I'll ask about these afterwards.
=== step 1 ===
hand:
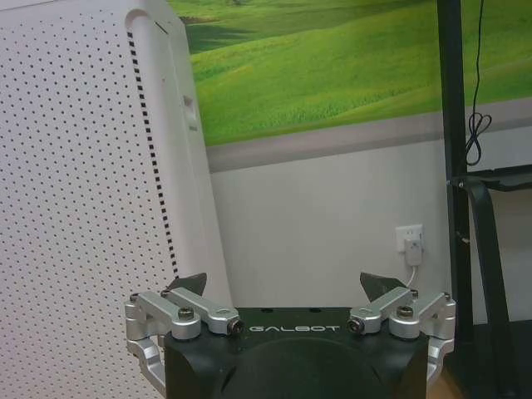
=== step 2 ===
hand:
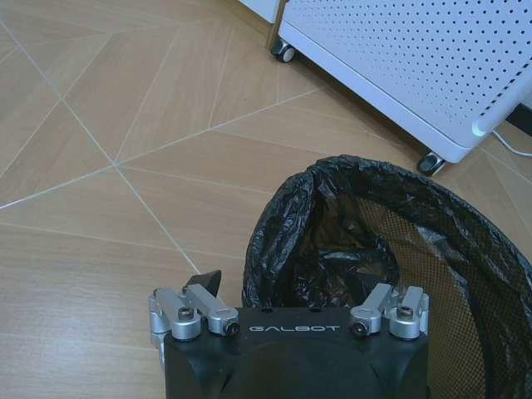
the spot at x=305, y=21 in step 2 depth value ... 30.7 inches
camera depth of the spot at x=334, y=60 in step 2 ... 30.3 inches
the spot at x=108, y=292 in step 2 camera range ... 16.3 inches
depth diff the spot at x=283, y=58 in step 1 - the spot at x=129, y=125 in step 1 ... 16.4 inches
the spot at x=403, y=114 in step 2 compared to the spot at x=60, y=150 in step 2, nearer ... The spot at x=60, y=150 in step 2
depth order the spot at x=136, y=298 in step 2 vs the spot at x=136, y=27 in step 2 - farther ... The spot at x=136, y=27 in step 2
